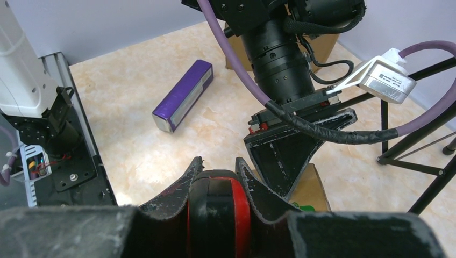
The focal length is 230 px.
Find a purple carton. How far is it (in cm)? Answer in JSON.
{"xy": [173, 108], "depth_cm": 47.6}
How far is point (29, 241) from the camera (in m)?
0.032
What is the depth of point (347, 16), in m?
0.212
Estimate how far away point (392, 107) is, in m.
0.561
